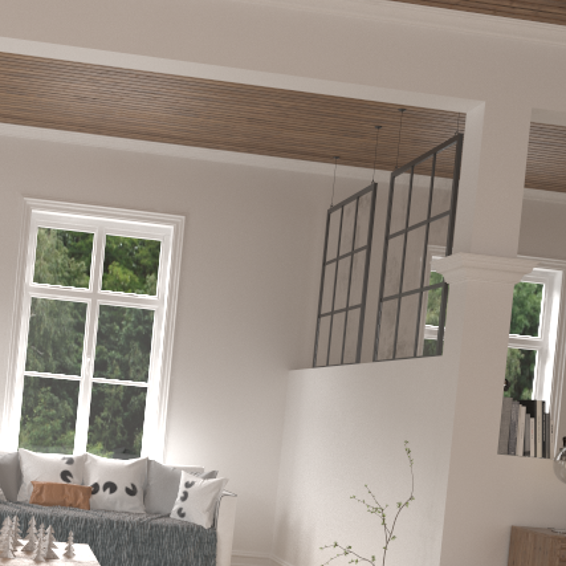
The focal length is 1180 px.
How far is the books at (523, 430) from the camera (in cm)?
568.8
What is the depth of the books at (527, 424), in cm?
569.3
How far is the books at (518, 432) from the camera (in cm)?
568.5
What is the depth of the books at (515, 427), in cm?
567.6
